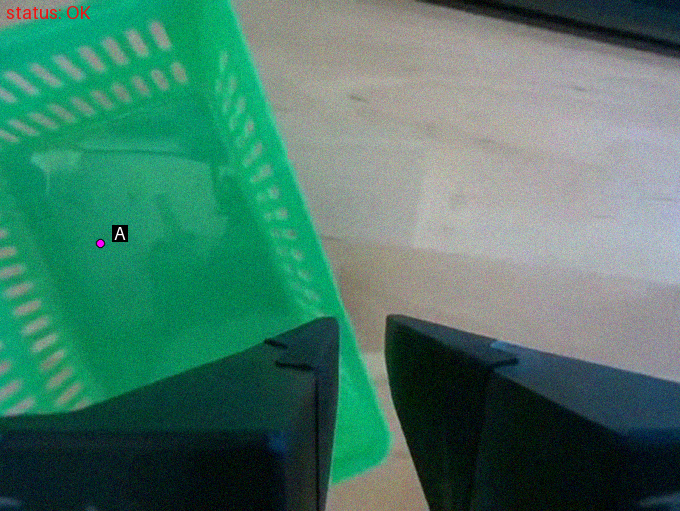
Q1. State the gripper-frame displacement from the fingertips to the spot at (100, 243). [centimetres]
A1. 8.7 to the left; 0.5 up; 5.9 forward

